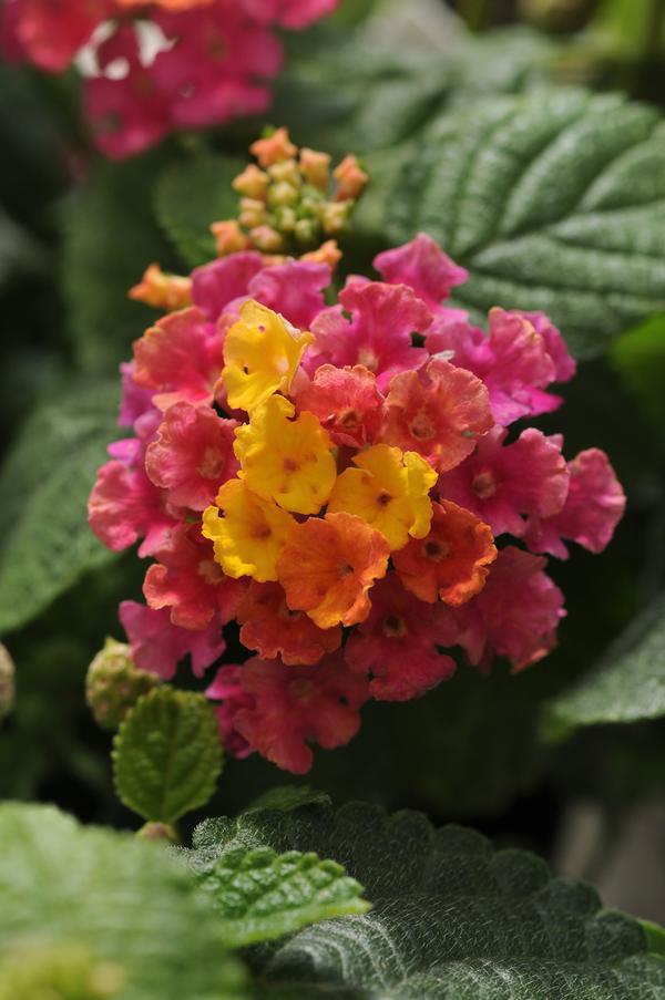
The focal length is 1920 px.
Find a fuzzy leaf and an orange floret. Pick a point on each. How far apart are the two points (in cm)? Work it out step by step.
Fuzzy leaf: pixel (276, 892), depth ≈ 13.1 cm
Orange floret: pixel (333, 568), depth ≈ 13.9 cm
Gap across the image ≈ 2.2 cm
Depth gap = 13.9 - 13.1 = 0.8 cm
Total distance = sqrt(gap across the image^2 + depth gap^2) = sqrt(2.2^2 + 0.8^2) = 2.3 cm
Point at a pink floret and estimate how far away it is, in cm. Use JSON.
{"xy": [510, 480], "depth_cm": 14.5}
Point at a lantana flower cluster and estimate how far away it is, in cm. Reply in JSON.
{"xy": [343, 490], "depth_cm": 14.0}
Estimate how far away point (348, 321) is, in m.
0.15
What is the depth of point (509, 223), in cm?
18.2
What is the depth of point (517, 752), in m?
0.21
